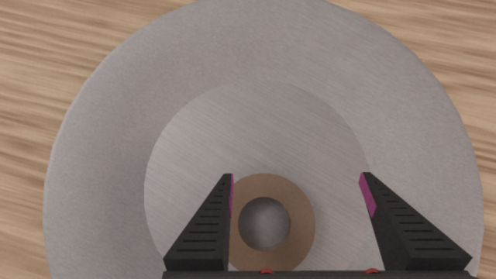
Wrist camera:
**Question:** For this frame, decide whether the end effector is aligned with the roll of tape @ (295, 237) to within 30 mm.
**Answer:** no

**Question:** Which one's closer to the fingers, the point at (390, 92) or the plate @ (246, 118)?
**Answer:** the plate @ (246, 118)

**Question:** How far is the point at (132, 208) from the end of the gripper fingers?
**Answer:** around 119 mm

